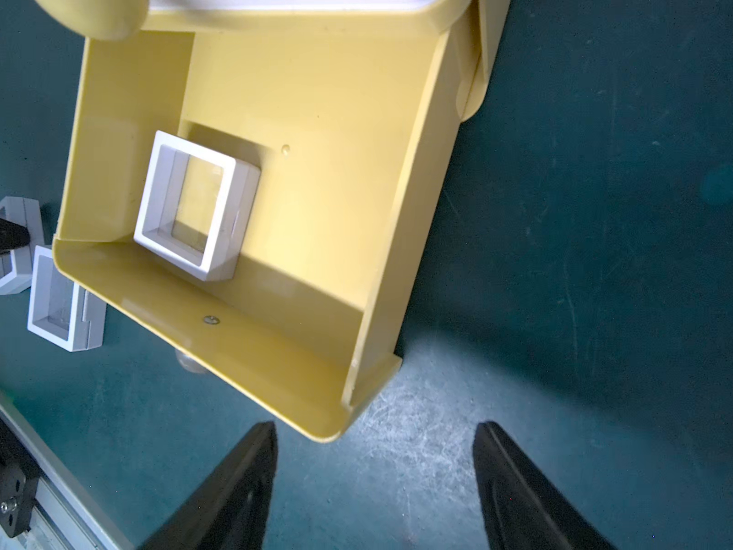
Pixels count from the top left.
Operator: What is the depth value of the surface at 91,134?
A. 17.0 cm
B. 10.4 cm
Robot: A. 17.0 cm
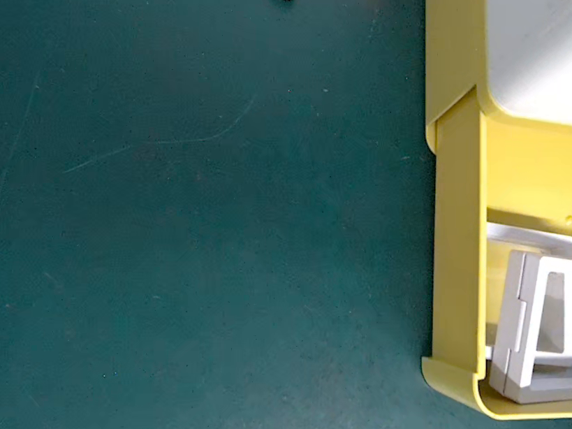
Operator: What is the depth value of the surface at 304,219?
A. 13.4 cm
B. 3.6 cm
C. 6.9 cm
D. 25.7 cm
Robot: D. 25.7 cm
